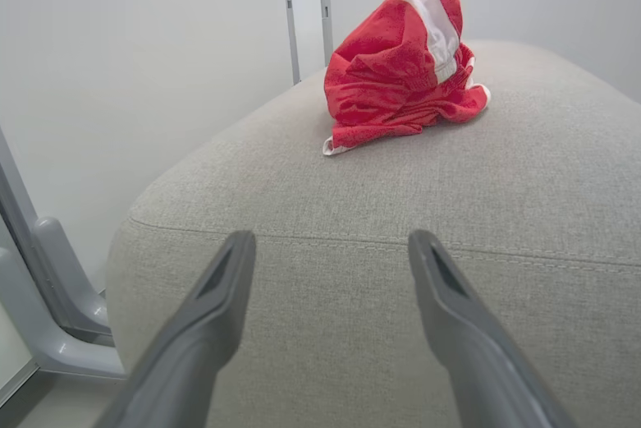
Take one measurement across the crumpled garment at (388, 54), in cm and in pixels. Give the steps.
Actual size: about 12.0 cm
Edges: (377, 8), (409, 135)
Apparent size = sqrt((409 - 377)^2 + (135 - 8)^2) = 131 px
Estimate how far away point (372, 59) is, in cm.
33.5
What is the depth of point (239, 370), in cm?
31.0
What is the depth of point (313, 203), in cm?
29.6
